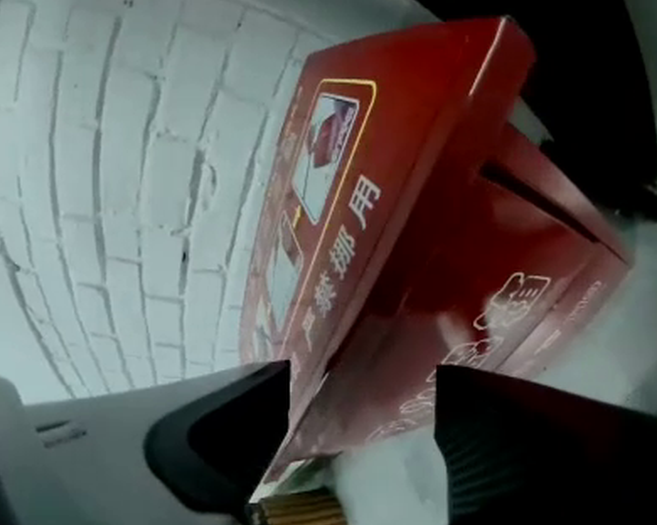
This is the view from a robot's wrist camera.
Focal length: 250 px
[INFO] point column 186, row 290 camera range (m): 0.37
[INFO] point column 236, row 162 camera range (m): 0.27
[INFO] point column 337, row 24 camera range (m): 0.19
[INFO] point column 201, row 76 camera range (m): 0.21
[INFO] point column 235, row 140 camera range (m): 0.26
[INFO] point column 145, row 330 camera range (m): 0.41
